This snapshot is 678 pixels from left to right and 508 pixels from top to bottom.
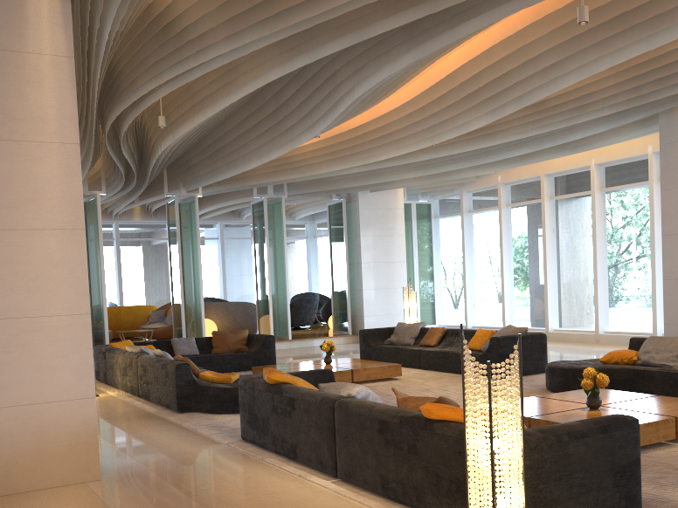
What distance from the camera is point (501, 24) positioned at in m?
8.46

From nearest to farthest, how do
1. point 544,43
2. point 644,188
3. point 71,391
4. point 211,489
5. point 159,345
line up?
point 211,489
point 71,391
point 544,43
point 159,345
point 644,188

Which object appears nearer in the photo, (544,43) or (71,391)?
(71,391)

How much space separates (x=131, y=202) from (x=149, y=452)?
530 inches

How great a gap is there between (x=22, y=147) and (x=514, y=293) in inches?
525

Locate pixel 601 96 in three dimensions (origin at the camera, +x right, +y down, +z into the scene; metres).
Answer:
(3.43, -2.05, 10.22)

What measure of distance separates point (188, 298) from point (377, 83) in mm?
9457

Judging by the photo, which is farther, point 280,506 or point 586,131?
point 586,131

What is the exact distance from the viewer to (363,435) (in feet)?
16.3

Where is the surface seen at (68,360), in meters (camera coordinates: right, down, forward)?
(-1.98, 0.79, 5.71)

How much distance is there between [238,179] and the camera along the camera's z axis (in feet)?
53.2

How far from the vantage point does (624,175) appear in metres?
14.6

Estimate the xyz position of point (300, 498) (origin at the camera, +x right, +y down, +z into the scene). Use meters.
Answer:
(-0.26, 1.60, 4.95)

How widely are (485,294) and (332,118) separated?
30.2 feet

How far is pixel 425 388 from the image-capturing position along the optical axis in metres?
9.70

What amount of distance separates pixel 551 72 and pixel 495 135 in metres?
3.50

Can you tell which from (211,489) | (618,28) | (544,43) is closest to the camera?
(211,489)

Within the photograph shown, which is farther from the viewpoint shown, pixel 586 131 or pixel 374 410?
pixel 586 131

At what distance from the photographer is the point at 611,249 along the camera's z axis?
14.9 metres

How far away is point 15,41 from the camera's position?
570 cm

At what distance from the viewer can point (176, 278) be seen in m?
16.6

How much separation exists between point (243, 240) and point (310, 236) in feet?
7.56

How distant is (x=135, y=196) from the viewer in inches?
689
